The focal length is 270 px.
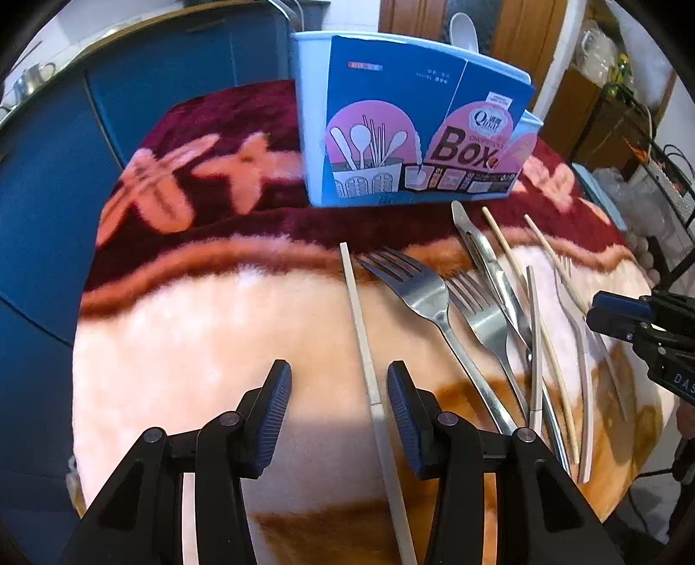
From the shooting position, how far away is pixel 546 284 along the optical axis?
0.16m

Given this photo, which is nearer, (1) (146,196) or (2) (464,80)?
(2) (464,80)

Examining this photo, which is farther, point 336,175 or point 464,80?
point 336,175

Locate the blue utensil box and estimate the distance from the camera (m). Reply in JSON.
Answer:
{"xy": [392, 139], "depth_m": 0.135}

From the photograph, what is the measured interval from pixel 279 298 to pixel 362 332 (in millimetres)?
47

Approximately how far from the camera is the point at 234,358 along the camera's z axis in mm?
121

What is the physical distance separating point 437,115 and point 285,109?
0.22 meters

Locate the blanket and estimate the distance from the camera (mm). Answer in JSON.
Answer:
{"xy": [182, 348], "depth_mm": 121}

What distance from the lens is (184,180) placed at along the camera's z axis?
191 millimetres

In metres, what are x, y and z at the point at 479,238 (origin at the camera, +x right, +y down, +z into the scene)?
(0.088, -0.031, 0.165)

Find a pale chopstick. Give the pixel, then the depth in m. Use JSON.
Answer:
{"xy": [361, 322], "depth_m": 0.133}

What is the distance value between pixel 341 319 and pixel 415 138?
0.11 metres

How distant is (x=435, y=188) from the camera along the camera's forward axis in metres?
0.17

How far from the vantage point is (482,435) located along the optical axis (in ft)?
0.22

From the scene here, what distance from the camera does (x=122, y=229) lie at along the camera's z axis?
0.559 feet

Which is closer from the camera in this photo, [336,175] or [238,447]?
[238,447]

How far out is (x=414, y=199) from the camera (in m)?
0.18

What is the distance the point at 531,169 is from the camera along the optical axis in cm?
25.3

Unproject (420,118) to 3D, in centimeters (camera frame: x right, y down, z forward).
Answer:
(4.0, -8.9, 12.3)

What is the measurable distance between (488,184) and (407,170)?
0.262ft
